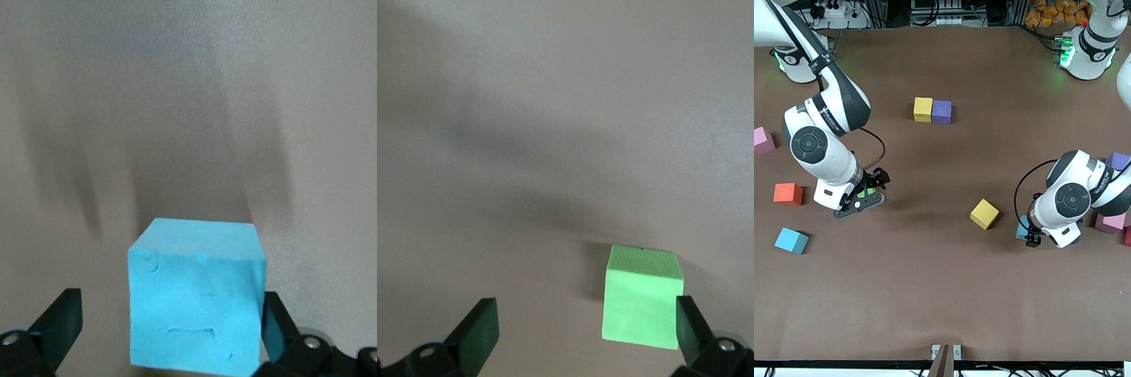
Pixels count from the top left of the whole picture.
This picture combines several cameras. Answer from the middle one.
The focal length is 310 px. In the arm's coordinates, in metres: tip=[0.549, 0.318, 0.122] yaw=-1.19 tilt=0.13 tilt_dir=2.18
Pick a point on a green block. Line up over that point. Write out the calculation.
Green block: pixel (642, 306)
Going straight down, the gripper lands at: (611, 233)
Offset right in the image ≈ 0.030 m
Offset up in the image ≈ -0.041 m
Image right, in the arm's axes = (cos(yaw), sin(yaw)) = (cos(-1.19), sin(-1.19)) = (0.372, -0.928)
Image up, in the arm's axes = (-sin(yaw), cos(yaw)) = (0.928, 0.372)
Move = offset right * image right + offset up * image up = 0.030 * (0.372, -0.928) + (-0.041) * (0.928, 0.372) = (-0.027, -0.043) m
Goal = tip + move = (0.549, 0.318) + (-0.027, -0.043) = (0.522, 0.275) m
Length of the move = sqrt((-0.027)^2 + (-0.043)^2) = 0.051 m
Lined up before the move (within 0.02 m)? 0.051 >= 0.02, so no
